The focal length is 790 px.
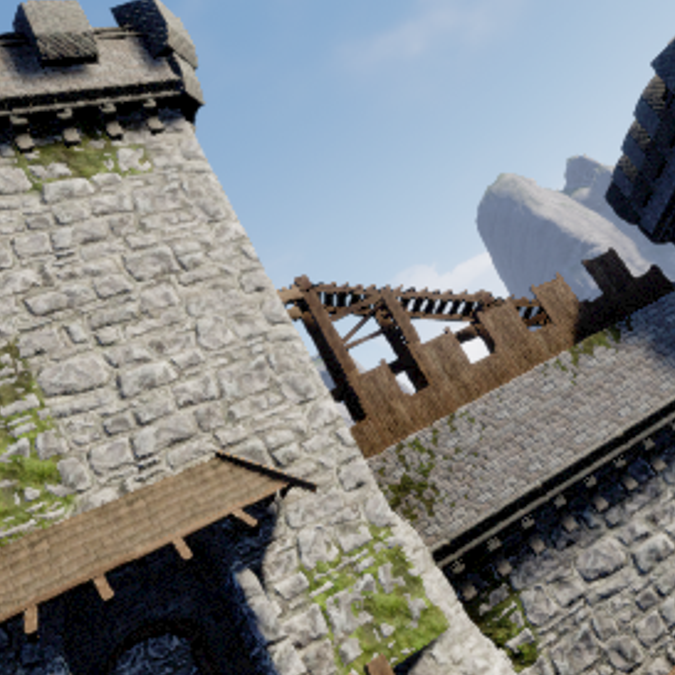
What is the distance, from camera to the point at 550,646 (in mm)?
19093

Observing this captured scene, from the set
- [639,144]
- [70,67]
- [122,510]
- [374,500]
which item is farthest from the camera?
[639,144]

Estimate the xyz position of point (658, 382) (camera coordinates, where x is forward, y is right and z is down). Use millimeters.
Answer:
(21175, 8802, 1162)

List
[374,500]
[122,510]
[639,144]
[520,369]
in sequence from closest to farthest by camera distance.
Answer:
[122,510], [374,500], [520,369], [639,144]

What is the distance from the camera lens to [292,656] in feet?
49.8

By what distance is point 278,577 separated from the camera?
15.9m

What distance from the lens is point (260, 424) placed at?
17235 mm

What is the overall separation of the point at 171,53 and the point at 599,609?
57.4 ft

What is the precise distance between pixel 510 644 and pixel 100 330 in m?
11.4

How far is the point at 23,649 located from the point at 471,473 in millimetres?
10019

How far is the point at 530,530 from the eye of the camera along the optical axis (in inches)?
778

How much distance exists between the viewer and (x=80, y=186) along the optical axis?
18.6 metres

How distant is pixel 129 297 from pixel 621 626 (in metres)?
13.6

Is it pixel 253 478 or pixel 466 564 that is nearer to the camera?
pixel 253 478

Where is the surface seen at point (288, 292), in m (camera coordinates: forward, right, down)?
(22.86, -1.31, -1.40)

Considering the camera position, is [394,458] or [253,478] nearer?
[253,478]

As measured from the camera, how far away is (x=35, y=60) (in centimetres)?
1936

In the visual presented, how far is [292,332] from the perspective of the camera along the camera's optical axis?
60.9 feet

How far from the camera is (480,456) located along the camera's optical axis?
20.1 metres

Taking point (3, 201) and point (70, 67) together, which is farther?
point (70, 67)

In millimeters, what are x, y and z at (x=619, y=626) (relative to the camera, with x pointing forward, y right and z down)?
(19322, 6705, 6632)

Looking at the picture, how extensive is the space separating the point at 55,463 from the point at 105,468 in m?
0.84

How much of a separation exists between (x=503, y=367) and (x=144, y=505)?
1029 cm
